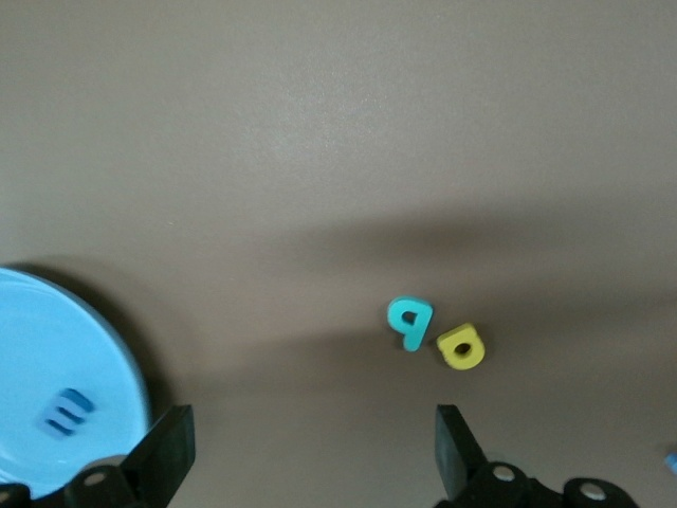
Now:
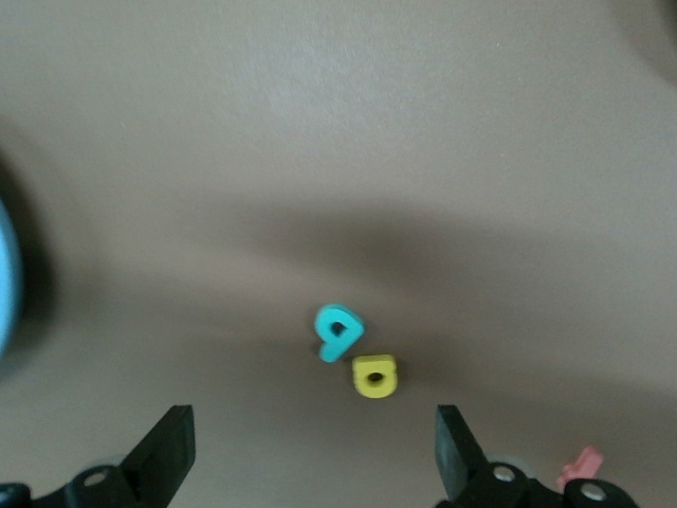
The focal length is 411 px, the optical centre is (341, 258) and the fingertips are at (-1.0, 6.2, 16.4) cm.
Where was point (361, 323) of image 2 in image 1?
[428, 304]
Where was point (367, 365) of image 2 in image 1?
[450, 340]
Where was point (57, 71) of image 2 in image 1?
[110, 205]
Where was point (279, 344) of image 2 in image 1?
[365, 350]
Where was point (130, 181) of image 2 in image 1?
[192, 264]
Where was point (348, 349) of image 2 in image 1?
[426, 333]
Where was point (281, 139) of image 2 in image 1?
[295, 177]
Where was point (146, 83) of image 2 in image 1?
[175, 182]
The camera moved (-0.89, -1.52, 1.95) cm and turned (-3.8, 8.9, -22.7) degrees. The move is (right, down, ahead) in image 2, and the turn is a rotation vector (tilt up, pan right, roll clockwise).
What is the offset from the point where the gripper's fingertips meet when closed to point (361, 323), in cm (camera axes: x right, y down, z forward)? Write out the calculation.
Same point in image 1: (428, 304)
Lens distortion: small
Without the rotation = (428, 304) rotated by (3.8, -8.9, 22.7) degrees = (346, 294)
Disparity in y = 294 − 323 = -29 px
Pixels from centre = 294 − 258 = 36 px
Depth = (focal length × move down − pixels from centre × move ahead) ÷ disparity = (411 × (-1.52) − 36 × 1.95) ÷ (-29) = (-624.72 − 70.2) ÷ (-29) = -694.92 ÷ (-29) = 24.0 cm
Right of the camera = (x − centre x) × depth ÷ focal length = (361 − 341) × 24.0 ÷ 411 = 1.2 cm
Down from the camera = (y − centre y) × depth ÷ focal length = (323 − 258) × 24.0 ÷ 411 = 3.8 cm
From the fingertips = (right, down, depth) − fingertips = (1.2, 3.8, 24.0) − (-1.0, 6.2, 16.4) = (2.2, -2.4, 7.6) cm
If I closed now, would that point be between the fingertips? no
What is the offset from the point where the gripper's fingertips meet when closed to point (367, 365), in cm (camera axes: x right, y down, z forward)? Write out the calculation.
Same point in image 1: (450, 340)
Lens distortion: small
Without the rotation = (450, 340) rotated by (3.8, -8.9, 22.7) degrees = (351, 333)
Disparity in y = 333 − 365 = -32 px
Pixels from centre = 333 − 258 = 75 px
Depth = (focal length × move down − pixels from centre × move ahead) ÷ disparity = (411 × (-1.52) − 75 × 1.95) ÷ (-32) = (-624.72 − 146.25) ÷ (-32) = -770.97 ÷ (-32) = 24.1 cm
Right of the camera = (x − centre x) × depth ÷ focal length = (367 − 341) × 24.1 ÷ 411 = 1.5 cm
Down from the camera = (y − centre y) × depth ÷ focal length = (365 − 258) × 24.1 ÷ 411 = 6.3 cm
From the fingertips = (right, down, depth) − fingertips = (1.5, 6.3, 24.1) − (-1.0, 6.2, 16.4) = (2.5, 0.1, 7.7) cm
If I closed now, would that point be between the fingertips? no
